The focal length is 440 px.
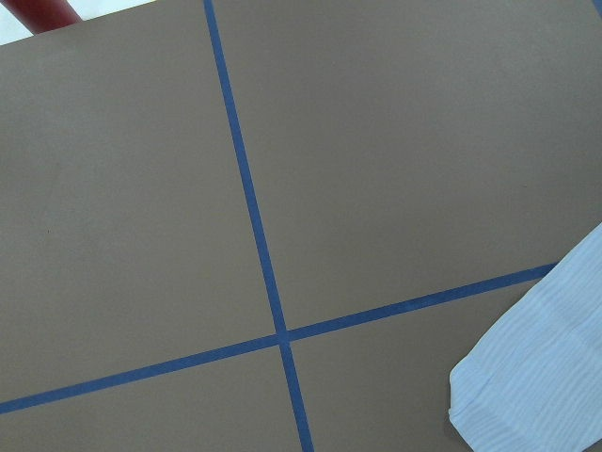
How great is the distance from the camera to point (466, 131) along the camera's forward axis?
432mm

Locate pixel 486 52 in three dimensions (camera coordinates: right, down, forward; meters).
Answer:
(0.191, -0.182, 0.450)

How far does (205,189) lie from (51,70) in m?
0.236

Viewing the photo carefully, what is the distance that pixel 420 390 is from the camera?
15.04 inches

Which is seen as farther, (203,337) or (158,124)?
(158,124)

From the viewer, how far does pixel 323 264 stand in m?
0.414

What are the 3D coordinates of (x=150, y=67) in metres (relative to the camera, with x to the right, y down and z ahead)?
(-0.165, -0.177, 0.480)

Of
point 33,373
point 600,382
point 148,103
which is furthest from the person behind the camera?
point 148,103

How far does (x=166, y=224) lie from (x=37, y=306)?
149 millimetres

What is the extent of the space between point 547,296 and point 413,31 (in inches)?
11.68

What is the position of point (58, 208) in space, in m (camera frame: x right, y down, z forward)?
(-0.250, -0.020, 0.450)

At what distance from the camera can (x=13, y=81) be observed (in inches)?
19.34

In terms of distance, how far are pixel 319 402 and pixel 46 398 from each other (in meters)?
0.254

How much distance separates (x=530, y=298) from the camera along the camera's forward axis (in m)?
0.389

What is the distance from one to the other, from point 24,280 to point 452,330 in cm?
41.5

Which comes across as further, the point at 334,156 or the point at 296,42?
the point at 296,42

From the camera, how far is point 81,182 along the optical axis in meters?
0.455

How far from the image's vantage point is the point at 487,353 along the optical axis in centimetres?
38.3

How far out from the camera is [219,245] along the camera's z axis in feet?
1.399

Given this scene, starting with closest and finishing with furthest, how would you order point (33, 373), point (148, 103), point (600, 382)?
1. point (600, 382)
2. point (33, 373)
3. point (148, 103)

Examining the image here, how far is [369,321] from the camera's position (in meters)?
0.398

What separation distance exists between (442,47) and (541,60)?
0.099m

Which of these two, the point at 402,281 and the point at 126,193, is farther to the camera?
the point at 126,193
